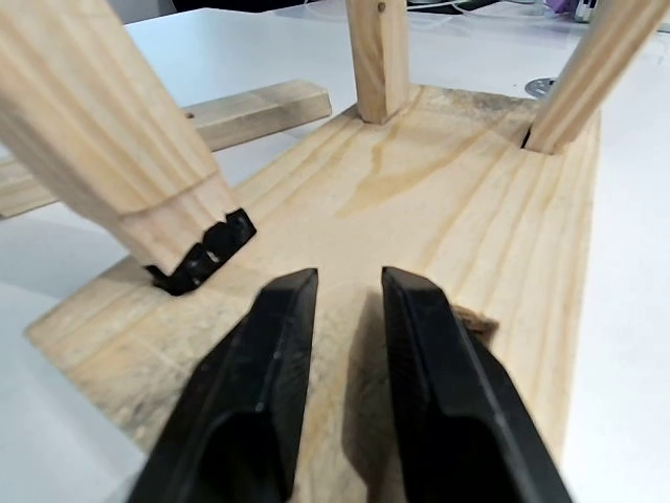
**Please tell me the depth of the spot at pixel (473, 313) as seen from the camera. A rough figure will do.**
Close to 10 cm.

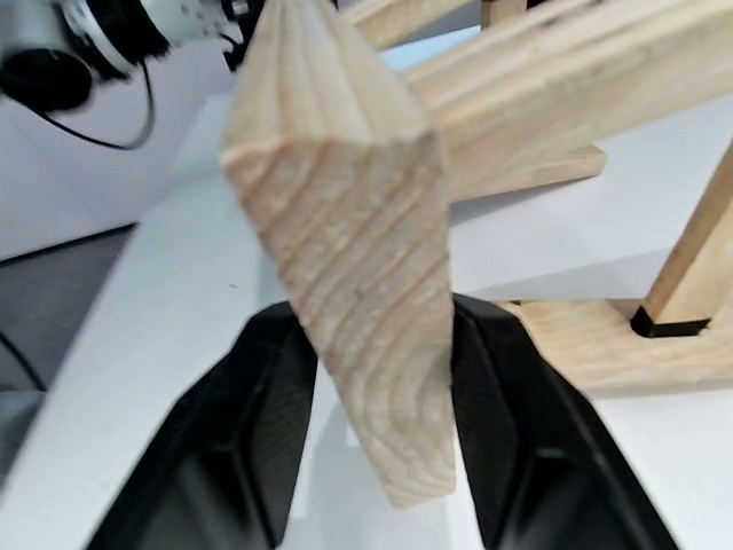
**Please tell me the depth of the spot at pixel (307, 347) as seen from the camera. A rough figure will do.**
Close to 8 cm.

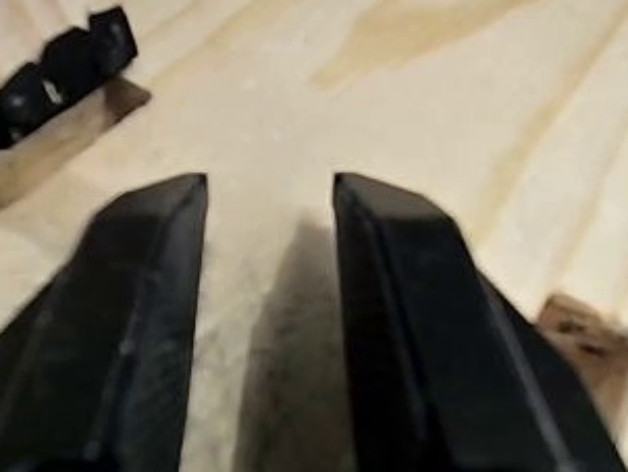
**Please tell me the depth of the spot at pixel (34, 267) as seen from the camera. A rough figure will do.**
Close to 10 cm.

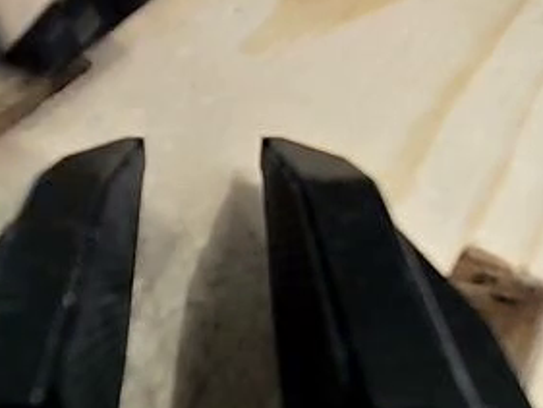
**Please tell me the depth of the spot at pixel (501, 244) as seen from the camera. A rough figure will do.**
Close to 11 cm.

